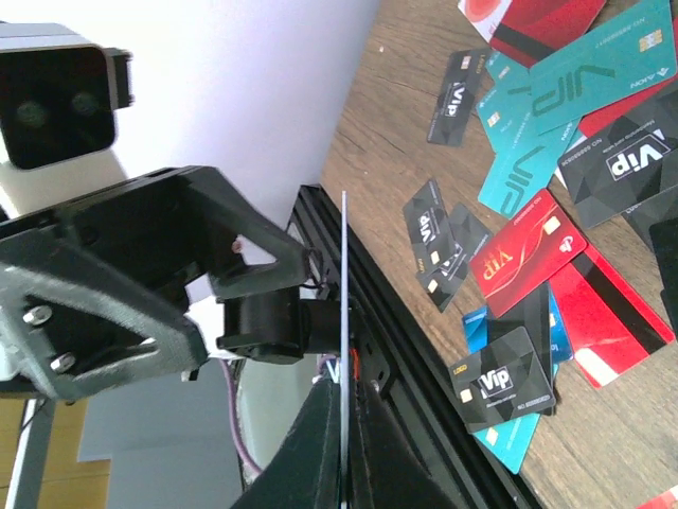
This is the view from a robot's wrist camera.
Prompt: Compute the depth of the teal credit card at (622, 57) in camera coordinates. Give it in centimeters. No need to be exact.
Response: approximately 25 centimeters

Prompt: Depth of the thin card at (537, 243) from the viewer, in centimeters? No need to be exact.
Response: approximately 28 centimeters

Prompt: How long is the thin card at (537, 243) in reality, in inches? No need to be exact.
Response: approximately 3 inches

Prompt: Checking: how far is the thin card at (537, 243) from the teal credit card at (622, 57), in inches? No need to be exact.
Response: approximately 5 inches

